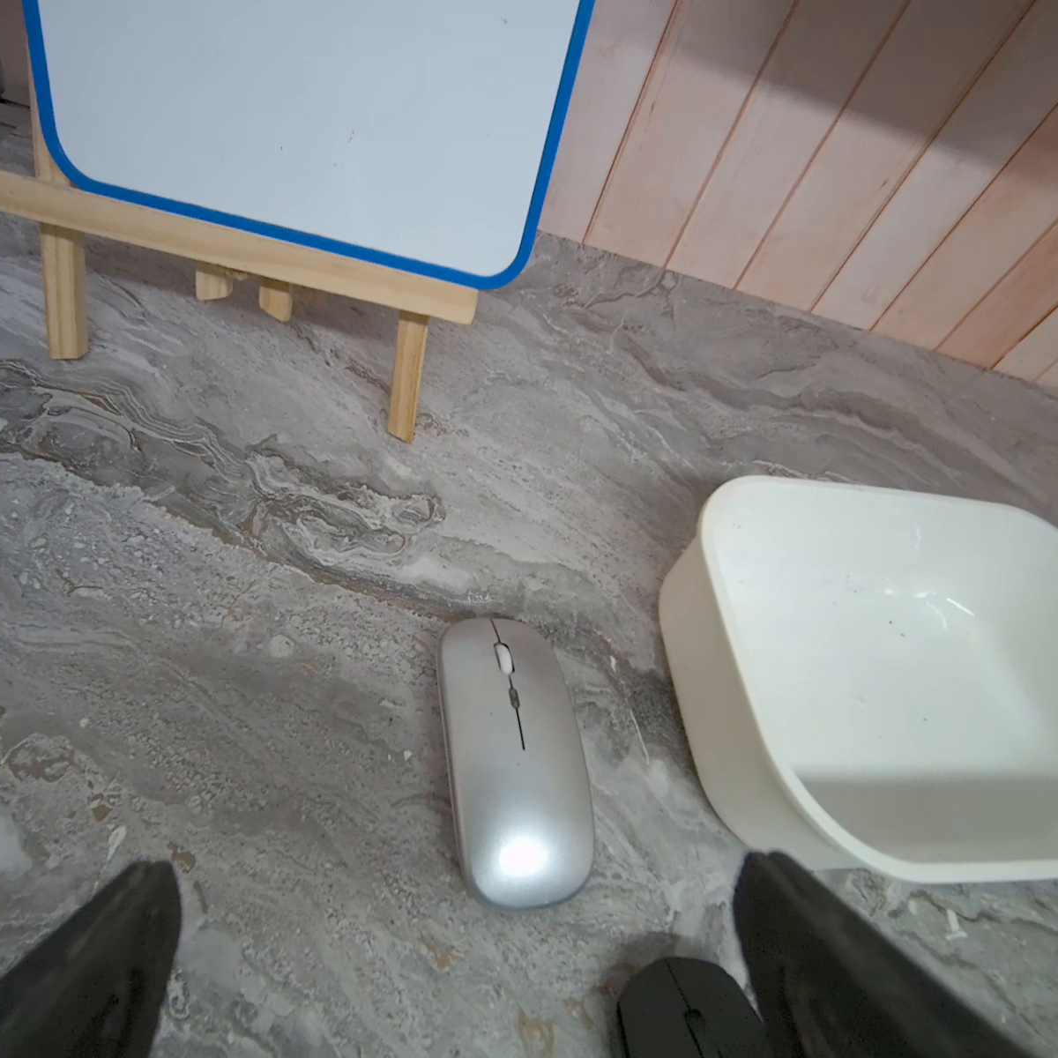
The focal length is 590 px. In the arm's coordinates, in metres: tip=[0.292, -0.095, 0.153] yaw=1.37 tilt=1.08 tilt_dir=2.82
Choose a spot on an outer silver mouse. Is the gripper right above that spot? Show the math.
Outer silver mouse: pixel (510, 725)
Where the gripper would land: (370, 931)
Gap right in the picture ≈ 0.048 m
Gap up in the picture ≈ 0.064 m
Picture right, in the arm's axes = (cos(yaw), sin(yaw)) = (cos(1.37), sin(1.37)) = (0.199, 0.980)
Picture up, in the arm's axes = (-sin(yaw), cos(yaw)) = (-0.980, 0.199)
Move = gap right · picture right + gap up · picture up = 0.048 · (0.199, 0.980) + 0.064 · (-0.980, 0.199) = (-0.053, 0.060) m
New position = tip + move = (0.292, -0.095) + (-0.053, 0.060) = (0.239, -0.035) m
Distance to move = √((-0.053)² + 0.060²) = 0.080 m
Lined up (within 0.02 m)? 0.080 ≥ 0.02, so no
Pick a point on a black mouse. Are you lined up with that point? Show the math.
Black mouse: pixel (687, 1011)
Where the gripper would land: (370, 931)
Gap right in the picture ≈ 0.109 m
Gap up in the picture ≈ -0.022 m
Picture right, in the arm's axes = (cos(yaw), sin(yaw)) = (cos(1.37), sin(1.37)) = (0.199, 0.980)
Picture up, in the arm's axes = (-sin(yaw), cos(yaw)) = (-0.980, 0.199)
Move = gap right · picture right + gap up · picture up = 0.109 · (0.199, 0.980) + (-0.022) · (-0.980, 0.199) = (0.043, 0.102) m
New position = tip + move = (0.292, -0.095) + (0.043, 0.102) = (0.335, 0.007) m
Distance to move = √(0.043² + 0.102²) = 0.111 m
Lined up (within 0.02 m)? 0.111 ≥ 0.02, so no
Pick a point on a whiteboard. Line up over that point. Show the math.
Whiteboard: pixel (358, 126)
Where the gripper would land: (370, 931)
Gap right in the picture ≈ -0.039 m
Gap up in the picture ≈ 0.258 m
Picture right, in the arm's axes = (cos(yaw), sin(yaw)) = (cos(1.37), sin(1.37)) = (0.199, 0.980)
Picture up, in the arm's axes = (-sin(yaw), cos(yaw)) = (-0.980, 0.199)
Move = gap right · picture right + gap up · picture up = -0.039 · (0.199, 0.980) + 0.258 · (-0.980, 0.199) = (-0.261, 0.013) m
New position = tip + move = (0.292, -0.095) + (-0.261, 0.013) = (0.031, -0.082) m
Distance to move = √((-0.261)² + 0.013²) = 0.261 m
Lined up before the move (within 0.02 m)? 0.261 ≥ 0.02, so no
